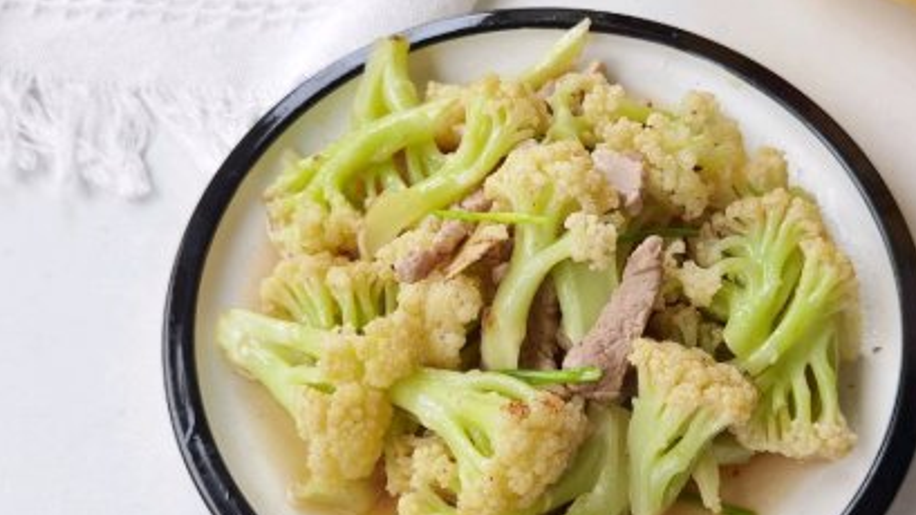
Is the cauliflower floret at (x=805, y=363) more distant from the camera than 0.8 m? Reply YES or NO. NO
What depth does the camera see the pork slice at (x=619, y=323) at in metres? 0.553 m
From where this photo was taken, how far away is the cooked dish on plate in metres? 0.573 m
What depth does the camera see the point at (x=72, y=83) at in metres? 0.655 m
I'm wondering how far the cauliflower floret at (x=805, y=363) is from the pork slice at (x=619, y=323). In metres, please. 0.055 m
